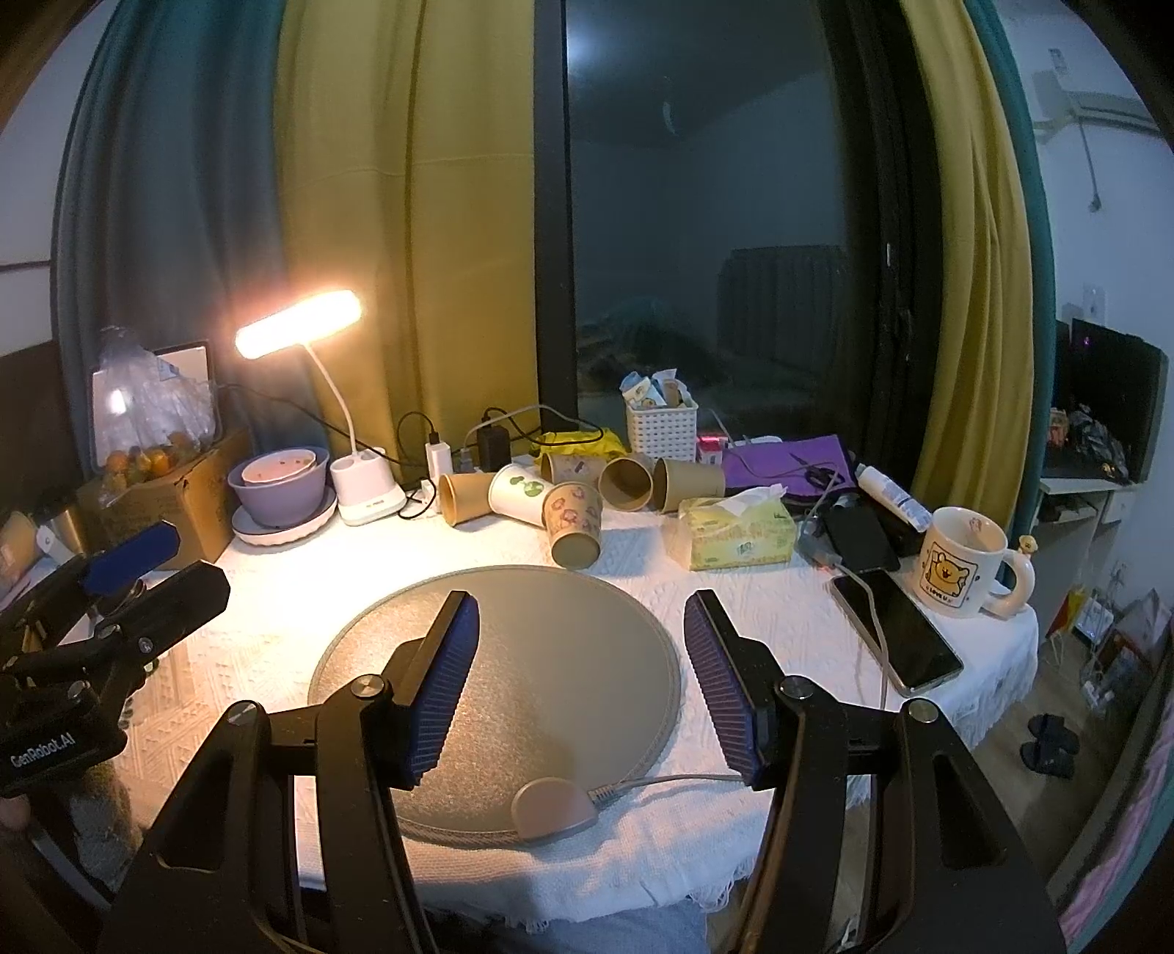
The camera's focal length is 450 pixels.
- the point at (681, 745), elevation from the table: 0 mm
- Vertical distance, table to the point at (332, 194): 458 mm
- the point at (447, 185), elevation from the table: 450 mm
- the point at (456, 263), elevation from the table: 336 mm
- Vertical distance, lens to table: 281 mm
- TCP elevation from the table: 196 mm
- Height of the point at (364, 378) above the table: 192 mm
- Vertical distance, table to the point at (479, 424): 104 mm
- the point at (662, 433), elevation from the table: 80 mm
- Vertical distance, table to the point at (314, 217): 431 mm
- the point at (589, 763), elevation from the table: 0 mm
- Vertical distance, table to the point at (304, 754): 213 mm
